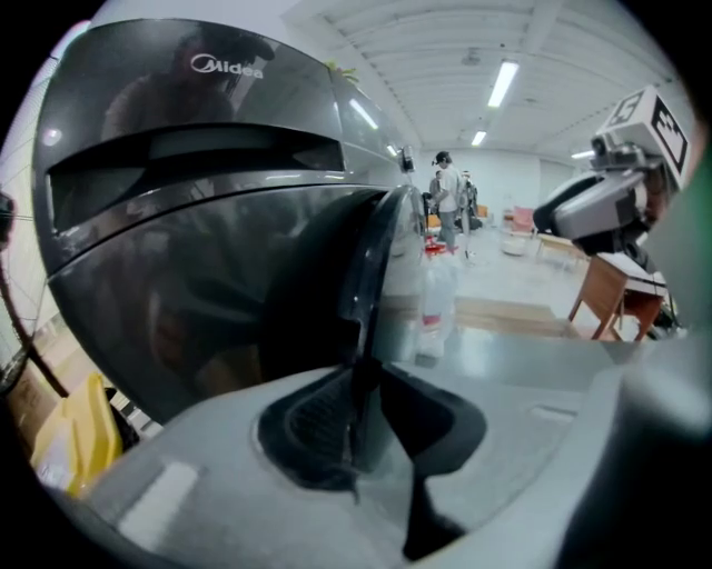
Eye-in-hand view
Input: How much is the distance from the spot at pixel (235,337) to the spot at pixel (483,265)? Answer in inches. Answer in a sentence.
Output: A string stretched from the spot at pixel (235,337) to the spot at pixel (483,265) would measure 108.3 in.
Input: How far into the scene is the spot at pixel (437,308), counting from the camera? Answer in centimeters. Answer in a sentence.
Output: The spot at pixel (437,308) is at a depth of 62.0 cm.
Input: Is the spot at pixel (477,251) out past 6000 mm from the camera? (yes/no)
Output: No.
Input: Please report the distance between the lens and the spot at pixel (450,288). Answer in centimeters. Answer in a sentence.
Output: The spot at pixel (450,288) lies at roughly 63.7 cm from the camera.
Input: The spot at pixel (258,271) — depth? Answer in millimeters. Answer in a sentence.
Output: Relative to the camera, the spot at pixel (258,271) sits at a depth of 89 mm.
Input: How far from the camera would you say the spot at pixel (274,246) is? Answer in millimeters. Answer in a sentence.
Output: From the lens, the spot at pixel (274,246) is about 95 mm away.
